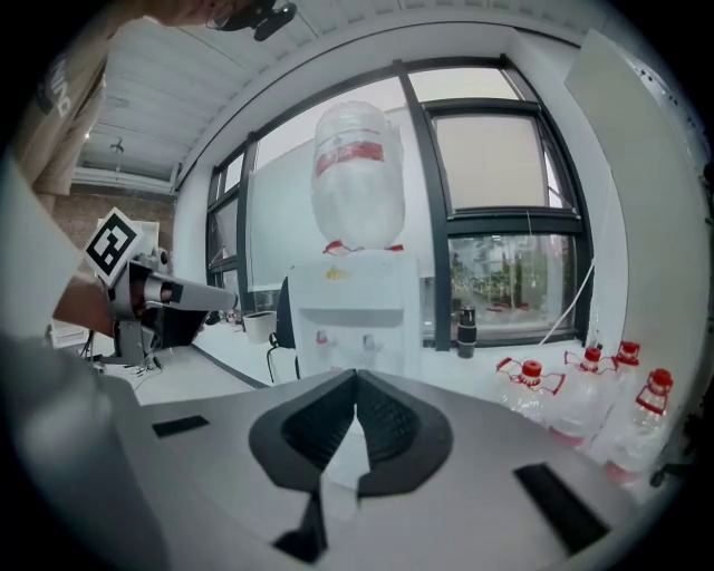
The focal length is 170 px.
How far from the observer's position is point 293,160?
1.202 meters

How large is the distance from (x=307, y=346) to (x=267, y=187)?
1.598 meters

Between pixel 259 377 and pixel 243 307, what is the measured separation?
2.379ft

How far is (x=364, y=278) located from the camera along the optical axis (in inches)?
12.15

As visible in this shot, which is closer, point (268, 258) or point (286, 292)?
point (286, 292)

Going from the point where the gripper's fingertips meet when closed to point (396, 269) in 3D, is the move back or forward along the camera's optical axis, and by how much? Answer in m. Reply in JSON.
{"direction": "forward", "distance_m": 0.181}

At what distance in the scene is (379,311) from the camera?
0.333 metres

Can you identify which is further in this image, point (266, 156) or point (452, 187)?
point (266, 156)

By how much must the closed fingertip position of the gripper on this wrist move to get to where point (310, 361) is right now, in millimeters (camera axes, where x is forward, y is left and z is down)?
(294, 115, 141)

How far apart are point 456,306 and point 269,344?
48.70 inches

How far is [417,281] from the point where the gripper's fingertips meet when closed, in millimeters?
212

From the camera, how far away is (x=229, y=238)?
1652 millimetres

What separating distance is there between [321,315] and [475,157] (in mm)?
1188

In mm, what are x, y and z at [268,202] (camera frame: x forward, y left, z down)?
(1334, 819, -758)

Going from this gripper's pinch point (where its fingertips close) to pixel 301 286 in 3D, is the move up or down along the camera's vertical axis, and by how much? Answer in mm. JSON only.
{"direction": "up", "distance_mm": 52}

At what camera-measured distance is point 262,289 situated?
1411 millimetres

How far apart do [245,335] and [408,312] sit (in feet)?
4.896

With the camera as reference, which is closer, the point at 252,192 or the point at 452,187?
the point at 452,187

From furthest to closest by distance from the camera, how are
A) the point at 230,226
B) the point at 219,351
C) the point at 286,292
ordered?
the point at 230,226 > the point at 219,351 > the point at 286,292

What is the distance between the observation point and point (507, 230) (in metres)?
0.675

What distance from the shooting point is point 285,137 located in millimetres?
1262

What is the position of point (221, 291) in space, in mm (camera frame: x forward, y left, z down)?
(165, 160, 7)

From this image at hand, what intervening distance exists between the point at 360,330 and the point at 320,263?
166 millimetres

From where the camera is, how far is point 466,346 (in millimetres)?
687

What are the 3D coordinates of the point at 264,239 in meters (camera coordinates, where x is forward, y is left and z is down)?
(1.371, 0.839, -0.419)

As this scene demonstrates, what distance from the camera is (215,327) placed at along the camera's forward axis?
1522 mm

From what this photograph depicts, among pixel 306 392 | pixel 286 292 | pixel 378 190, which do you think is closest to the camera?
pixel 306 392
